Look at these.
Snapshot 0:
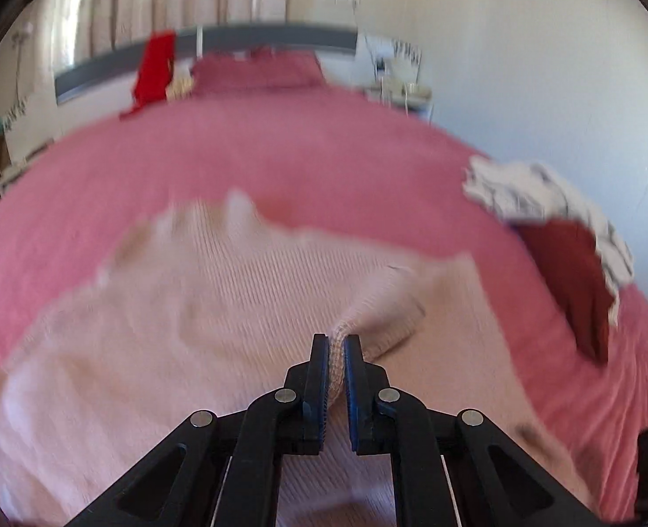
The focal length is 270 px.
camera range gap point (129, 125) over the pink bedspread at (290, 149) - 0.204 m.
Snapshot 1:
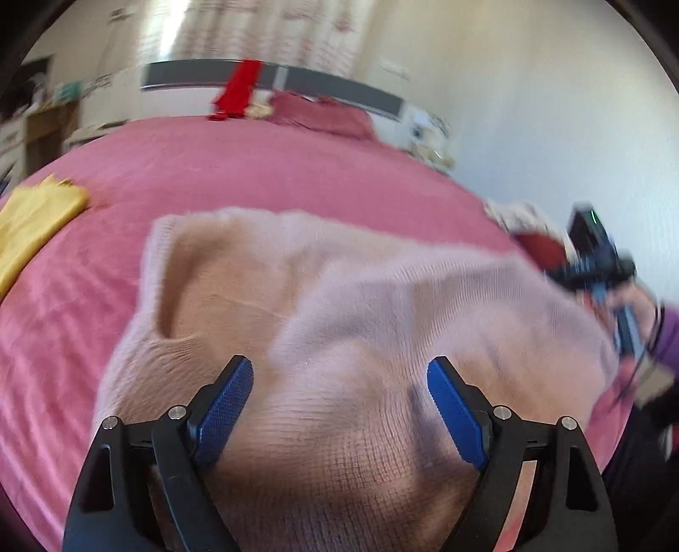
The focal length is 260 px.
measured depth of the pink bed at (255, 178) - 0.328 m.
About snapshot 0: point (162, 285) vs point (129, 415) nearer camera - Point (129, 415).
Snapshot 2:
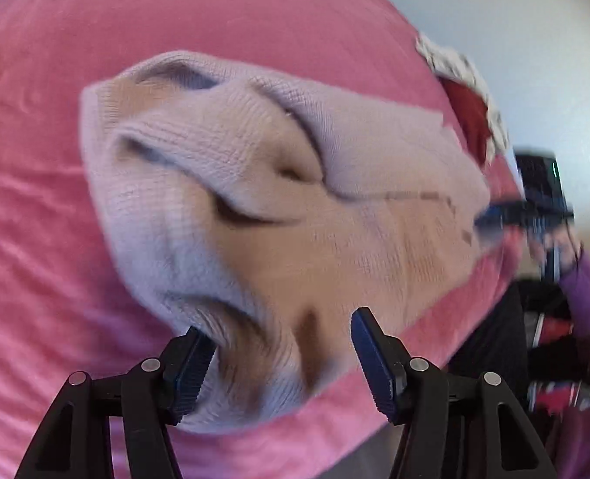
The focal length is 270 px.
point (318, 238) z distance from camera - 0.153 m.
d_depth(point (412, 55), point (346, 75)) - 0.151 m.
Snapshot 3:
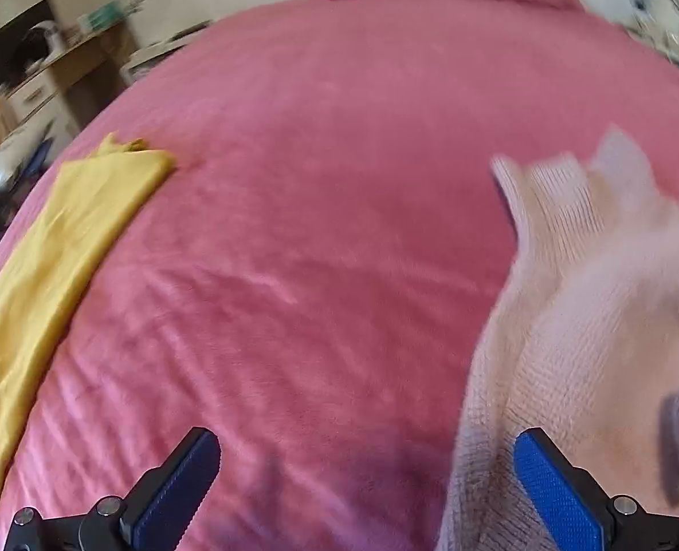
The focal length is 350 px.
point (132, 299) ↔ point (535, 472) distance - 0.260 m.
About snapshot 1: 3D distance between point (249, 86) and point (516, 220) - 1.603 m.
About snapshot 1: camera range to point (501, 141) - 1.301 m.
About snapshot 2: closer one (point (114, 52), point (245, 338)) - Point (245, 338).
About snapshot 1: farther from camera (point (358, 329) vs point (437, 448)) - Point (358, 329).
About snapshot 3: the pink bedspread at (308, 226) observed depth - 0.235 m.
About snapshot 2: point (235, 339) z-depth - 0.099 m.
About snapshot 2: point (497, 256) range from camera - 0.326 m.
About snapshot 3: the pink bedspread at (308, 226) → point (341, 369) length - 0.105 m.
